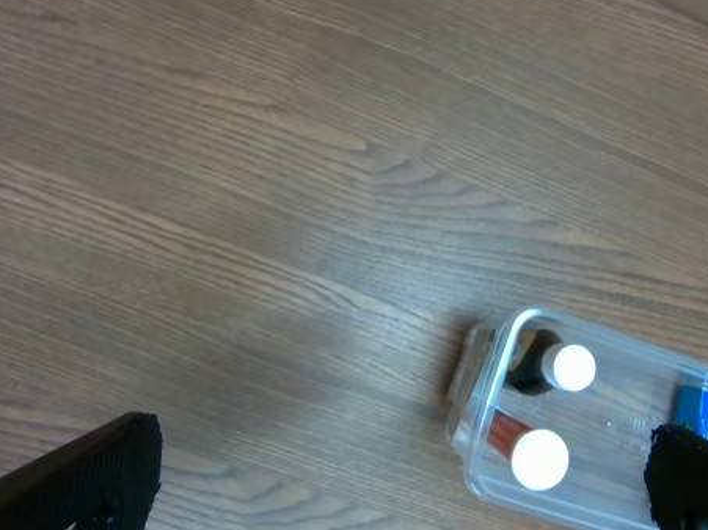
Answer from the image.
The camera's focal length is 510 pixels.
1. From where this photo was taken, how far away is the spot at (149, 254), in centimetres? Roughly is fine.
41 centimetres
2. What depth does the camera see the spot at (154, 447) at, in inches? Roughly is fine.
4 inches
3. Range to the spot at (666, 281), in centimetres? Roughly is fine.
45 centimetres
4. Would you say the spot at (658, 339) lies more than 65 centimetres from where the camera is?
No
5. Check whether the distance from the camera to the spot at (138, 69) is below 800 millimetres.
Yes
